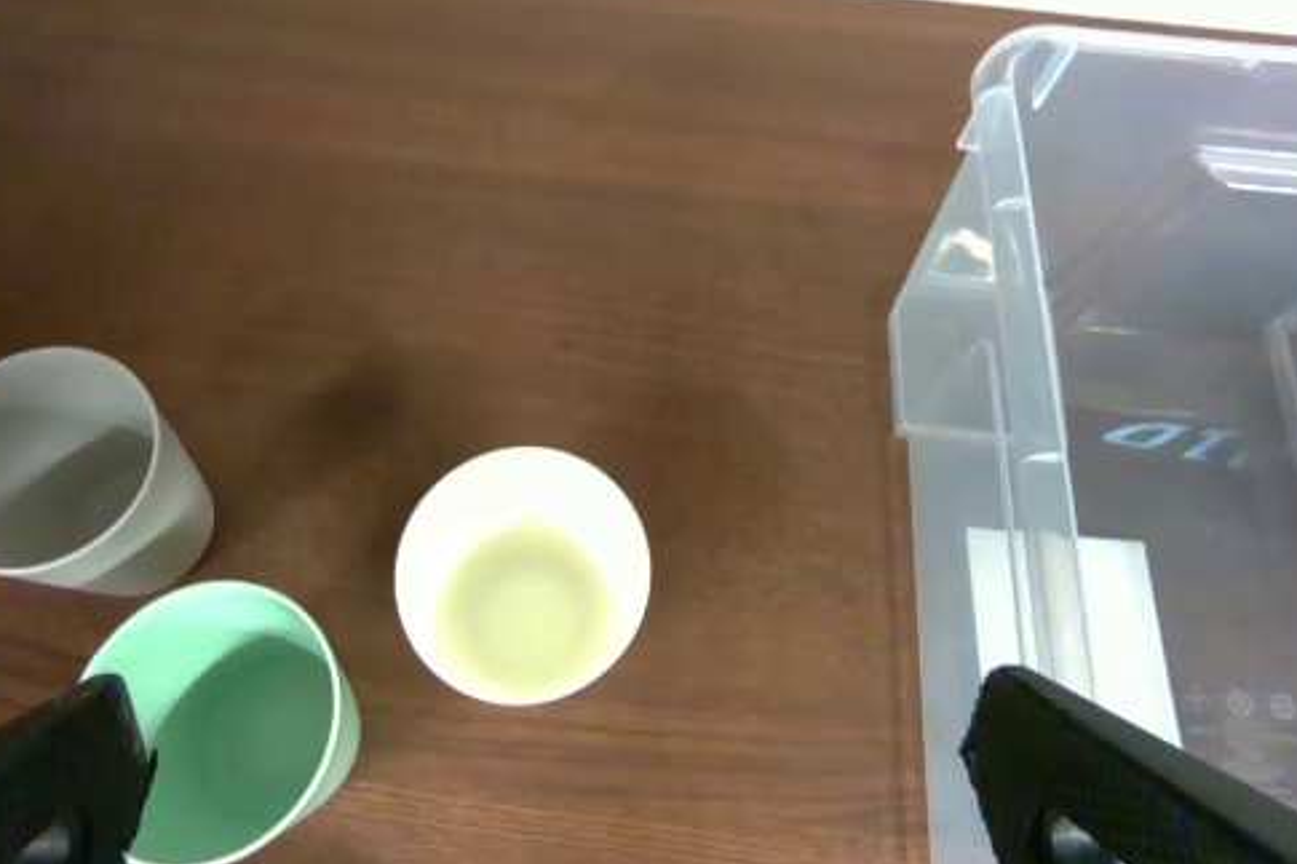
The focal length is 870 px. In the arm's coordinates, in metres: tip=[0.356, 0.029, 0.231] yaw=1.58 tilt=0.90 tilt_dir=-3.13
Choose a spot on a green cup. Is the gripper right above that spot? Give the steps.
Green cup: pixel (223, 662)
Going straight down, the gripper lands at: (557, 789)
Offset right in the picture ≈ -0.119 m
Offset up in the picture ≈ 0.039 m
Picture right, in the arm's axes = (cos(yaw), sin(yaw)) = (cos(1.58), sin(1.58)) = (-0.009, 1.000)
Picture up, in the arm's axes = (-sin(yaw), cos(yaw)) = (-1.000, -0.009)
Move = offset right · picture right + offset up · picture up = -0.119 · (-0.009, 1.000) + 0.039 · (-1.000, -0.009) = (-0.038, -0.119) m
Target = tip + move = (0.356, 0.029) + (-0.038, -0.119) = (0.318, -0.090) m
Length of the move = √((-0.038)² + (-0.119)²) = 0.125 m
Lined up (within 0.02 m)? 0.125 ≥ 0.02, so no
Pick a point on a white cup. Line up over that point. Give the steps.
White cup: pixel (62, 501)
Going straight down, the gripper lands at: (557, 789)
Offset right in the picture ≈ -0.197 m
Offset up in the picture ≈ 0.101 m
Picture right, in the arm's axes = (cos(yaw), sin(yaw)) = (cos(1.58), sin(1.58)) = (-0.009, 1.000)
Picture up, in the arm's axes = (-sin(yaw), cos(yaw)) = (-1.000, -0.009)
Move = offset right · picture right + offset up · picture up = -0.197 · (-0.009, 1.000) + 0.101 · (-1.000, -0.009) = (-0.099, -0.198) m
Target = tip + move = (0.356, 0.029) + (-0.099, -0.198) = (0.257, -0.169) m
Length of the move = √((-0.099)² + (-0.198)²) = 0.221 m
Lined up before moving (within 0.02 m)? 0.221 ≥ 0.02, so no
